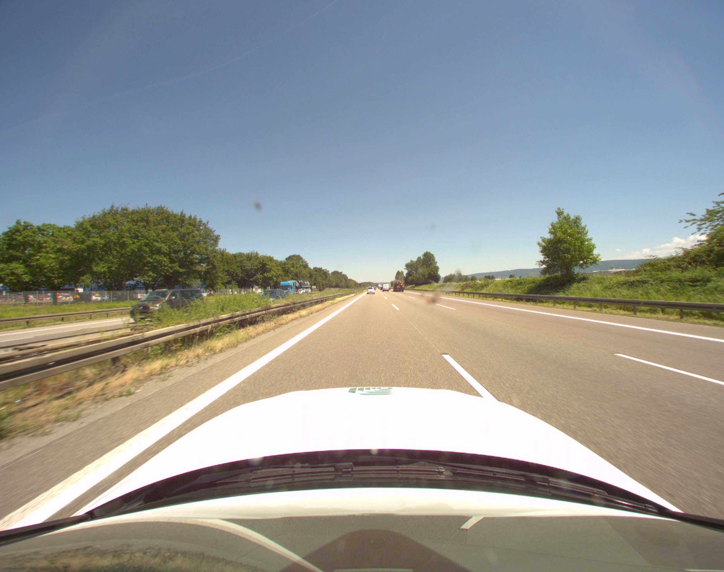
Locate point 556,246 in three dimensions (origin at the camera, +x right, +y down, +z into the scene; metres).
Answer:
(16.46, -3.29, 23.56)

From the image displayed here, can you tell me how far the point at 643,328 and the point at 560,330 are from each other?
2.97 meters

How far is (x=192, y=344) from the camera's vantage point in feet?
23.5

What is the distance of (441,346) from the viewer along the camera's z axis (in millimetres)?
6733

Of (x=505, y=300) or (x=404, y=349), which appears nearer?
(x=404, y=349)

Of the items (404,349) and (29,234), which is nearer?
(404,349)

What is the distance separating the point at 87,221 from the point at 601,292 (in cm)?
6320

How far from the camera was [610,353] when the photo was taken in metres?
5.94

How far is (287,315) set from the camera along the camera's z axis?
1406 centimetres

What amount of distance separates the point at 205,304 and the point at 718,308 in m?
17.6

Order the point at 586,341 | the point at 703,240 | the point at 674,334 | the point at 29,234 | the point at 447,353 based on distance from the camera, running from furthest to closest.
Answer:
the point at 29,234 > the point at 703,240 > the point at 674,334 > the point at 586,341 > the point at 447,353

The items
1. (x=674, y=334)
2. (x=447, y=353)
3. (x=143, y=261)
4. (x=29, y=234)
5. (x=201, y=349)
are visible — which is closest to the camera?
(x=447, y=353)

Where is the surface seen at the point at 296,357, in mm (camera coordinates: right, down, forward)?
(-1541, 1575, 5938)

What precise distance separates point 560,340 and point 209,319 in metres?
9.64

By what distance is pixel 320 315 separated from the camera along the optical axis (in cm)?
1484

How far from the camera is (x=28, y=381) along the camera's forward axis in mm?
3326

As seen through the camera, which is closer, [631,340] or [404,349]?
[404,349]

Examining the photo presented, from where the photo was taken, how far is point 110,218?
4292cm

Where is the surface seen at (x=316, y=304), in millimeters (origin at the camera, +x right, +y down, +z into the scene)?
(-4203, 1684, 22566)

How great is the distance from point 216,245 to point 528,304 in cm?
5834

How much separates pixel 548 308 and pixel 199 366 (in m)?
19.0

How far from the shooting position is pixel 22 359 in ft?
12.3

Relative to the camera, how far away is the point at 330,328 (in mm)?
9959
